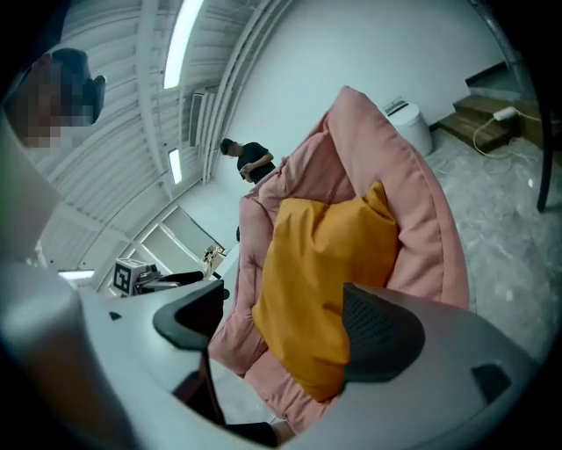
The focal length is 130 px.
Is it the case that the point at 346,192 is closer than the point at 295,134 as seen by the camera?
Yes

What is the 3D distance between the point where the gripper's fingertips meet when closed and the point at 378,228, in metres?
0.169

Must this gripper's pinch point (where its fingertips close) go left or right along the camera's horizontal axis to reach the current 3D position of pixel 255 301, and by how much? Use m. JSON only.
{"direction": "left", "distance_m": 0.087}

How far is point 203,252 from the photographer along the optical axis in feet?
12.288

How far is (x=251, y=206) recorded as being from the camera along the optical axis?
59.2cm

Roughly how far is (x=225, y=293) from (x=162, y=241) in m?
3.634

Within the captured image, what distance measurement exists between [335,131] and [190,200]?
15.204 ft

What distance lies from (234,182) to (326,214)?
4.165 metres

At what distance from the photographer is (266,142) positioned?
8.002ft

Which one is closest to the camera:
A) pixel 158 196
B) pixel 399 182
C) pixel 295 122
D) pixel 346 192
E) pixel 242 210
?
pixel 399 182

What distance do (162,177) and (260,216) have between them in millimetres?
3105

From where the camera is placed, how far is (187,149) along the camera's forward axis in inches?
99.82

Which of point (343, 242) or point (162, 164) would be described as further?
point (162, 164)

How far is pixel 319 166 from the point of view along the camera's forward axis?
35.2 centimetres

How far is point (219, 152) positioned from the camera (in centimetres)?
323.4

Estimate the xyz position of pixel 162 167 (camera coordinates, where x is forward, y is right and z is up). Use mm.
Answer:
(2030, -2383, 1064)

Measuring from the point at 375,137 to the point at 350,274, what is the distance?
225 millimetres

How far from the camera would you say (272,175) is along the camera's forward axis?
506mm

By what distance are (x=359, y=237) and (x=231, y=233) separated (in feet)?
14.609

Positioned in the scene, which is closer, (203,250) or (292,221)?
(292,221)

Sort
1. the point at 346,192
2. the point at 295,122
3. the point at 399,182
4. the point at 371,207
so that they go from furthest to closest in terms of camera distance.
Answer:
1. the point at 295,122
2. the point at 346,192
3. the point at 371,207
4. the point at 399,182

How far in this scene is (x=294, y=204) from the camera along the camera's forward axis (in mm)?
361

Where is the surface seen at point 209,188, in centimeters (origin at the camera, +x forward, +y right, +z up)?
(413.4, -242.4, 108.5)

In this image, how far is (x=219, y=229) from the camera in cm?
407.1

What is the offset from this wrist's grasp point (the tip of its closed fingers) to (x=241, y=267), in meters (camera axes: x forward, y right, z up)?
(0.415, -0.154, -0.142)

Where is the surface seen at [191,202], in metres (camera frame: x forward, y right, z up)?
(3.767, -2.842, 0.572)

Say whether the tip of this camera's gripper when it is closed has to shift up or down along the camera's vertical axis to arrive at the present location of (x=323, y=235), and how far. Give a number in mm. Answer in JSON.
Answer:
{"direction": "up", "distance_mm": 26}
